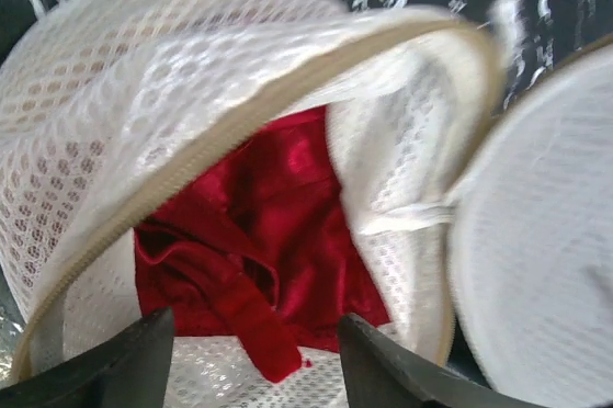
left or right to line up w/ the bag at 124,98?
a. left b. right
a. left
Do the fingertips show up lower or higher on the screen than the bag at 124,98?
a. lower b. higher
a. lower
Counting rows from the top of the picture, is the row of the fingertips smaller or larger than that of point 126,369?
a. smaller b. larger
a. smaller
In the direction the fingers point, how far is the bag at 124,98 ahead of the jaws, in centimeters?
1.6 centimeters
